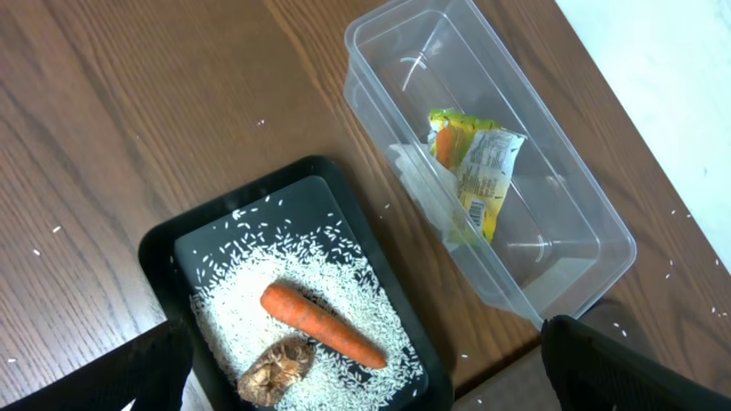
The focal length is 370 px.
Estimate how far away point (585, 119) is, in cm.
47.7
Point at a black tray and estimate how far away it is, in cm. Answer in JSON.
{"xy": [176, 235], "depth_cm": 34.0}
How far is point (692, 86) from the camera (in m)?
0.416
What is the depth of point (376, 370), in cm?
36.6
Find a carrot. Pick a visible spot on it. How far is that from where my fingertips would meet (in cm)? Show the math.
Where the fingertips would meet: at (364, 337), depth ≈ 9.5 cm
Carrot: at (286, 304), depth ≈ 33.2 cm
Ahead = object depth - fingertip depth = 33.2 - 9.5 = 23.7 cm
Right of the fingertips ≈ -7.2 cm
Down from the fingertips ≈ 5.4 cm
Straight-line distance = √(ahead² + right² + down²) = √(23.7² + (-7.2)² + 5.4²) = 25.4 cm
